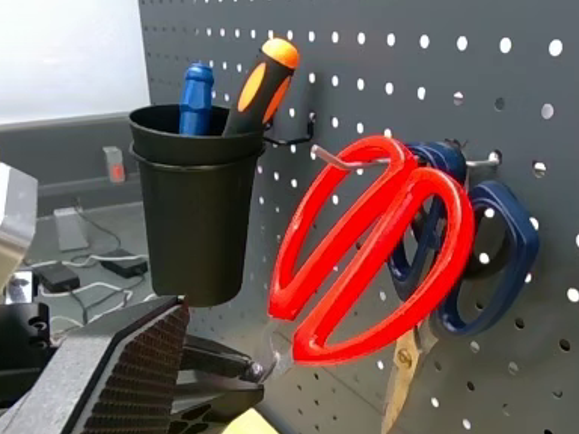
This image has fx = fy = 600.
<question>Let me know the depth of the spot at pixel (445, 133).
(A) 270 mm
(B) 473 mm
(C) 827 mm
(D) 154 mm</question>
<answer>A</answer>
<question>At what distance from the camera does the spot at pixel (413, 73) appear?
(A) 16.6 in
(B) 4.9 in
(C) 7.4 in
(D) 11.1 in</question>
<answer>D</answer>
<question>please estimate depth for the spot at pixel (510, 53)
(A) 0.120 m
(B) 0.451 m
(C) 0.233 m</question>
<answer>C</answer>
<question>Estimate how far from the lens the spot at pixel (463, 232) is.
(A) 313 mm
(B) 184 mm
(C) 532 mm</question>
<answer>B</answer>
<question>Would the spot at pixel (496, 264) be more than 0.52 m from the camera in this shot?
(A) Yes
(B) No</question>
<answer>B</answer>
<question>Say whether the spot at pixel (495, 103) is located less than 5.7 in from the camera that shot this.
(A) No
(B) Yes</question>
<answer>A</answer>
